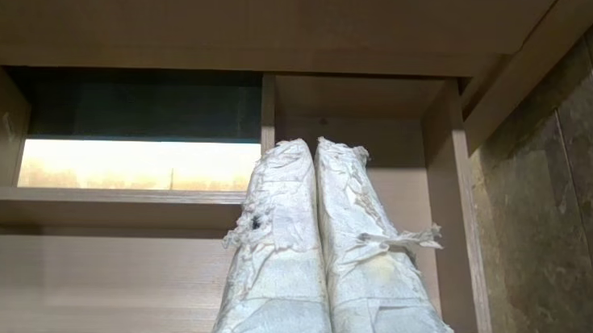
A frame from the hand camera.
Input: Estimate the distance from the camera to the spot at pixel (168,305).
Output: 28.2 in, roughly.
Input: distance from the spot at pixel (66,269) to the spot at pixel (60,320)?
Output: I get 2.8 in.
Input: Which is nearer to us in this shot, the spot at pixel (497,229) or the spot at pixel (60,198)?
Output: It's the spot at pixel (60,198).
Input: Distance of the spot at pixel (60,320) from the lens?
Output: Roughly 27.4 in from the viewpoint.
Input: What's the distance to the spot at pixel (543,299) from the camera position?
Output: 27.9 in or so.
Input: Check: the spot at pixel (137,254) nearer than 22 in to camera?
Output: no
Input: What is the Euclidean distance between the spot at pixel (60,198) and the spot at pixel (543,299)?
Output: ~25.5 in
